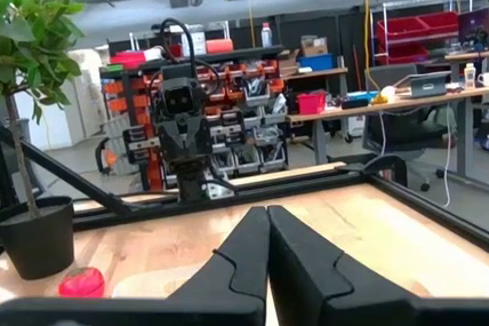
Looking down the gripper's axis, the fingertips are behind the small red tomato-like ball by 26.9 cm.
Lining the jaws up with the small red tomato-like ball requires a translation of 18.8 cm to the left and 24.6 cm down.
